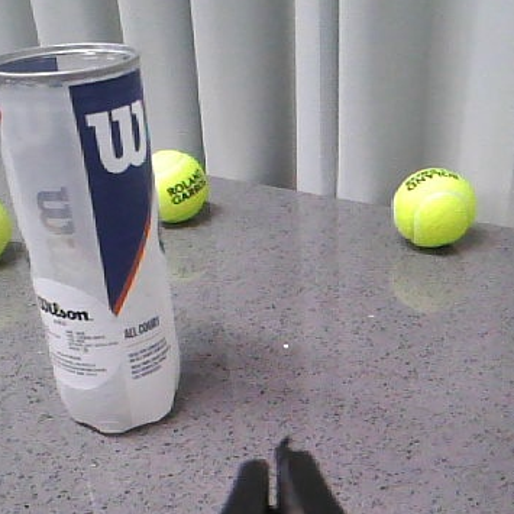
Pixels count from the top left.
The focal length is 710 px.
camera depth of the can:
34.6 cm
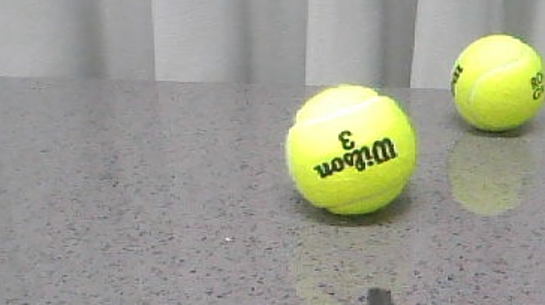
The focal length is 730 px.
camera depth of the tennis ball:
36.9 cm
